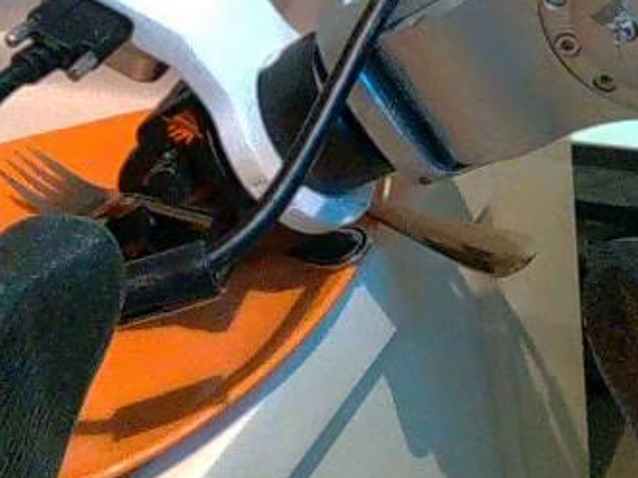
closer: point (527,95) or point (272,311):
point (527,95)
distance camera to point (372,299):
27.3 centimetres
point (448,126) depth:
18.5 centimetres
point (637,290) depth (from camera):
9.2 centimetres
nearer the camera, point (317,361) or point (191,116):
point (191,116)
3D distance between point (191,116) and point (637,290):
13.9 centimetres
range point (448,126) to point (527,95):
2.2 centimetres
